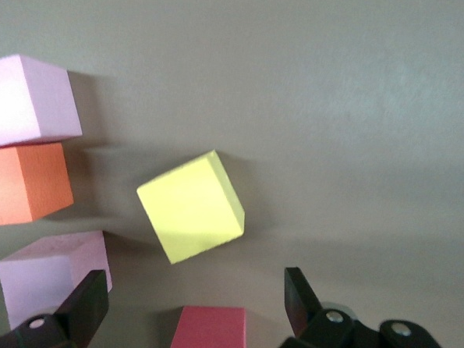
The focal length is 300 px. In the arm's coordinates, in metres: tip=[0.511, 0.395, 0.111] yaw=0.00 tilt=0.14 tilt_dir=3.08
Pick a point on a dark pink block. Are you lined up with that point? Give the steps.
Dark pink block: pixel (204, 326)
Where the gripper would land: (211, 236)
Gap right in the image: about -0.011 m
Gap up in the image: about -0.091 m
Image right, in the arm's axes = (cos(yaw), sin(yaw)) = (cos(0.00), sin(0.00)) = (1.000, 0.000)
Image up, in the arm's axes = (-sin(yaw), cos(yaw)) = (0.000, 1.000)
Move = gap right * image right + gap up * image up = -0.011 * (1.000, 0.000) + (-0.091) * (0.000, 1.000) = (-0.011, -0.091) m
New position = tip + move = (0.511, 0.395) + (-0.011, -0.091) = (0.500, 0.304) m
Distance to move = sqrt((-0.011)^2 + (-0.091)^2) = 0.092 m
Lined up (within 0.02 m)? 0.092 >= 0.02, so no
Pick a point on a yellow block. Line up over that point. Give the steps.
Yellow block: pixel (191, 203)
Where the gripper would land: (211, 236)
Gap right in the image: about -0.014 m
Gap up in the image: about 0.024 m
Image right, in the arm's axes = (cos(yaw), sin(yaw)) = (cos(0.00), sin(0.00)) = (1.000, 0.000)
Image up, in the arm's axes = (-sin(yaw), cos(yaw)) = (0.000, 1.000)
Move = gap right * image right + gap up * image up = -0.014 * (1.000, 0.000) + 0.024 * (0.000, 1.000) = (-0.014, 0.024) m
New position = tip + move = (0.511, 0.395) + (-0.014, 0.024) = (0.497, 0.419) m
Distance to move = sqrt((-0.014)^2 + 0.024^2) = 0.028 m
Lined up to begin with (within 0.02 m)? 0.028 >= 0.02, so no
